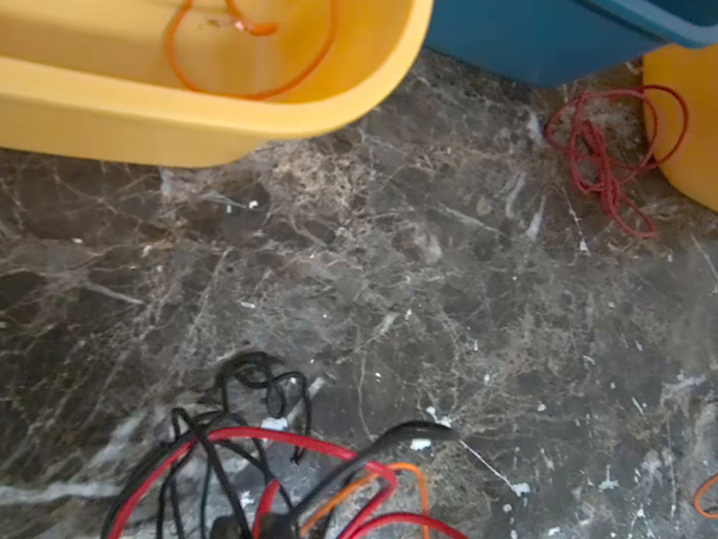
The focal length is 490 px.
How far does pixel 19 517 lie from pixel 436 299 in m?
0.160

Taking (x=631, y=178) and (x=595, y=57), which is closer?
(x=595, y=57)

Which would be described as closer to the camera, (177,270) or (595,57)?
(177,270)

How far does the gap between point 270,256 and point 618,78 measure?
9.24 inches

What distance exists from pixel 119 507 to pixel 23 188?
89 millimetres

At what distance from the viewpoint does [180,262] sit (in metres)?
0.146

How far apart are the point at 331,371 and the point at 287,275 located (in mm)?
36

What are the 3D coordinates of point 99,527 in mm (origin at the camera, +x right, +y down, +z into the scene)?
(-73, 68, 124)

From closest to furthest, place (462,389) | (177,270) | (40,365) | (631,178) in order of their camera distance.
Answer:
(40,365)
(177,270)
(462,389)
(631,178)

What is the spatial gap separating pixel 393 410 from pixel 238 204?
92 millimetres

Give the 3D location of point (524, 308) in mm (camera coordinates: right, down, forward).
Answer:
(69, 16, 238)

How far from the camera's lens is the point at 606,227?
0.921 feet

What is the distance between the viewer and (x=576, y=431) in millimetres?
249

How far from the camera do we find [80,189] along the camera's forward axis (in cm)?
13.0

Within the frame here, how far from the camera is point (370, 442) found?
0.597 feet

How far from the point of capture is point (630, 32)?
0.645 feet

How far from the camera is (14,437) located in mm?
113

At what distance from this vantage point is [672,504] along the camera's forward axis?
0.939ft

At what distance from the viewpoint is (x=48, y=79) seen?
71mm

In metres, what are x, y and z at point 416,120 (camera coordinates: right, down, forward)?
(0.021, -0.058, 0.213)

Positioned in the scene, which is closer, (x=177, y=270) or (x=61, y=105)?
(x=61, y=105)

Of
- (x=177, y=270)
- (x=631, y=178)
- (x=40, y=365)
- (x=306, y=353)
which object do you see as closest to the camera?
(x=40, y=365)

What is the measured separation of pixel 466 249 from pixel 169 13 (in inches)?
5.71
